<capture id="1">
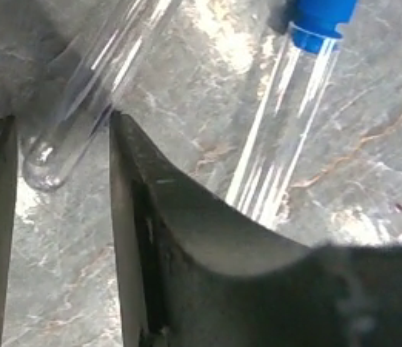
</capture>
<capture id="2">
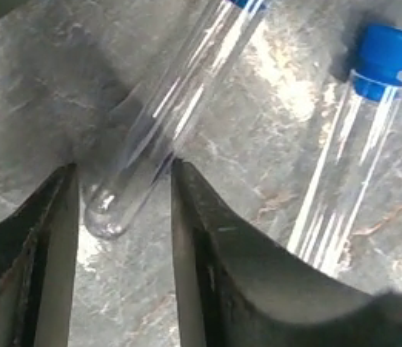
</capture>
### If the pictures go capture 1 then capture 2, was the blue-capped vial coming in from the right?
no

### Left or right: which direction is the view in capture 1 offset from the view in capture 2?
right

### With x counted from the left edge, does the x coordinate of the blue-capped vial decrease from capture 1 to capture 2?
no

